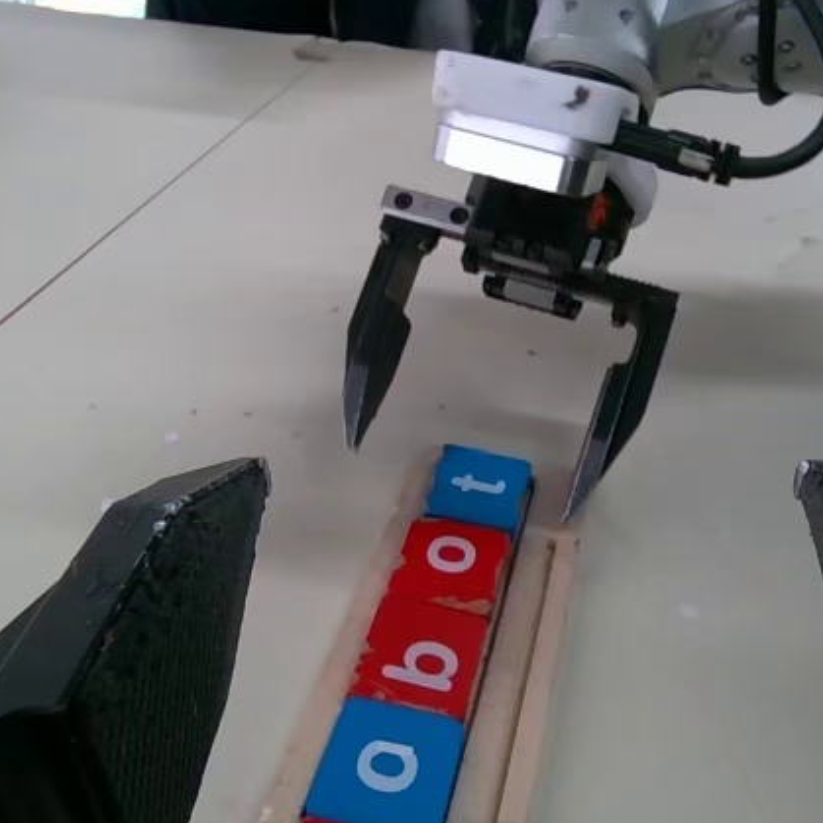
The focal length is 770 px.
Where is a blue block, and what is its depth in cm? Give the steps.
Location: (387, 770)
Endpoints: (325, 752), (452, 786)
Span in the image = sqrt((452 - 325)^2 + (786 - 752)^2) = 131 px
Actual span: about 3.0 cm
Distance = focal length * actual span / span in the image = 770 * 3.0 / 131 = 17.6 cm
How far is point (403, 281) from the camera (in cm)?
25.6
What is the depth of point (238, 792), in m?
0.18
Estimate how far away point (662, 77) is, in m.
0.25
